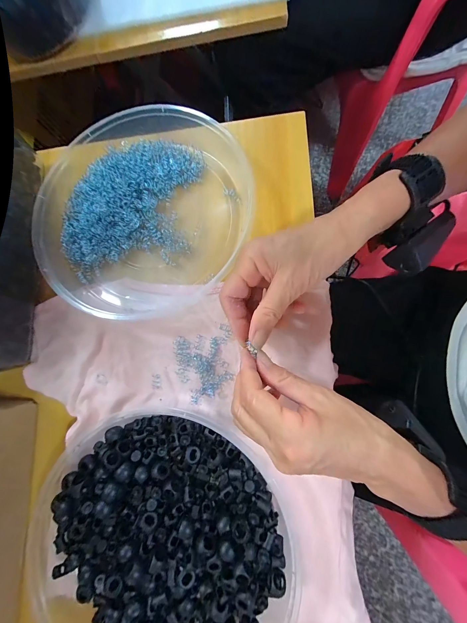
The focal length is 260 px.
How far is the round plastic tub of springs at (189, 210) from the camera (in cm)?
28.1
